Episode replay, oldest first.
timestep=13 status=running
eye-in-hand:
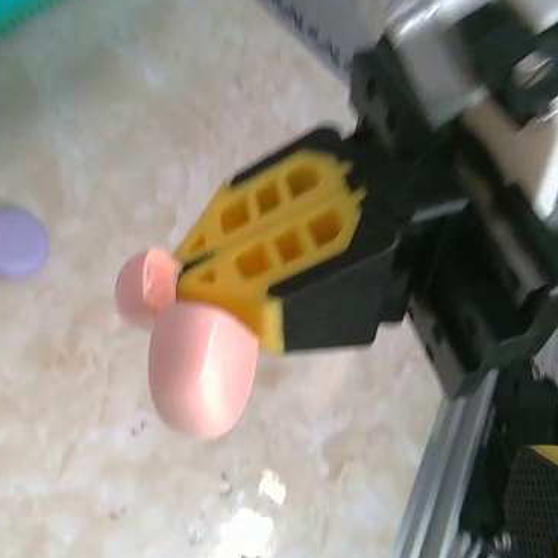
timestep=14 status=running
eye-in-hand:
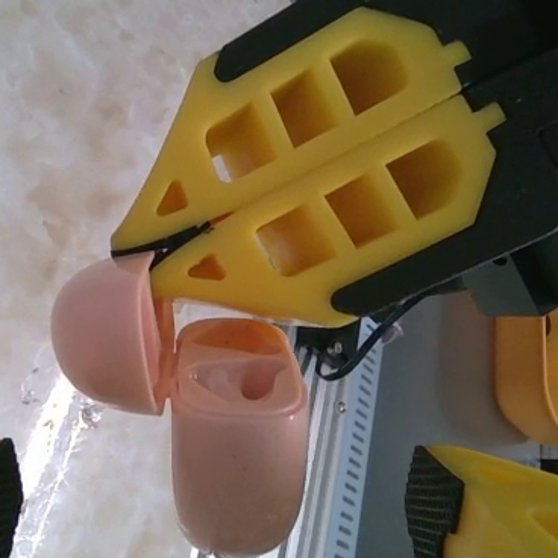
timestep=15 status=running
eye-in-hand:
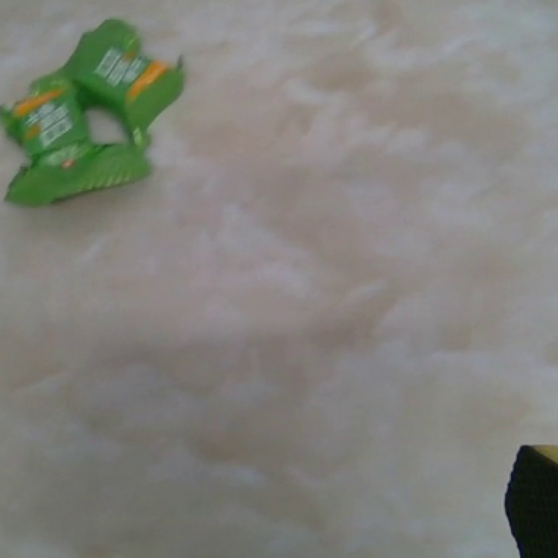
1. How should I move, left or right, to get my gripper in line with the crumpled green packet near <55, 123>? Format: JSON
{"result": "left"}
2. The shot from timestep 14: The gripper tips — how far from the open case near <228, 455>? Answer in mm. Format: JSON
{"result_mm": 12}
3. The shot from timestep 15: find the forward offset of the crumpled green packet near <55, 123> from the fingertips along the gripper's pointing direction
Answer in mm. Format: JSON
{"result_mm": 216}
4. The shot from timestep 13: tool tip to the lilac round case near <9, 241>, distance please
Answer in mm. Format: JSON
{"result_mm": 319}
